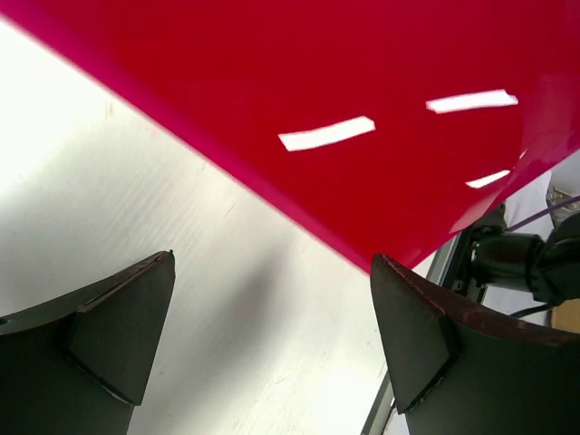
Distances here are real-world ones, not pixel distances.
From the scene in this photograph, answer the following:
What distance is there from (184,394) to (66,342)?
0.134 m

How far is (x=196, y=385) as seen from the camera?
0.198m

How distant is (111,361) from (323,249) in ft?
0.594

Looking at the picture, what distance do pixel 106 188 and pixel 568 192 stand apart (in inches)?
29.97

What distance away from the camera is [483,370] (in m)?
0.064

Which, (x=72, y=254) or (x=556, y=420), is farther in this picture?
(x=72, y=254)

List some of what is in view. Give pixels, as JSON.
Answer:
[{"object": "red file", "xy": [362, 91]}]

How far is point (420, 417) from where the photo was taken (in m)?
0.094

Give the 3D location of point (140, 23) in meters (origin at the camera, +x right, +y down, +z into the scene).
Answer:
(-0.064, -0.089, 0.159)

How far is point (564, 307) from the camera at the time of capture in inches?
25.13

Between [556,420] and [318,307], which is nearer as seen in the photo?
[556,420]

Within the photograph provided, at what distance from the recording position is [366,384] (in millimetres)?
302

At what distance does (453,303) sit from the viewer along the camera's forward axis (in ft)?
0.297

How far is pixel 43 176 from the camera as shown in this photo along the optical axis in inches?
5.86

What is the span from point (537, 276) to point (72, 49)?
40.4 cm

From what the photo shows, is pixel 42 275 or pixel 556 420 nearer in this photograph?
pixel 556 420

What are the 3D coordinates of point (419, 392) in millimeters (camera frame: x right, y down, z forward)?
(36, 46, 94)

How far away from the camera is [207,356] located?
20.2 centimetres
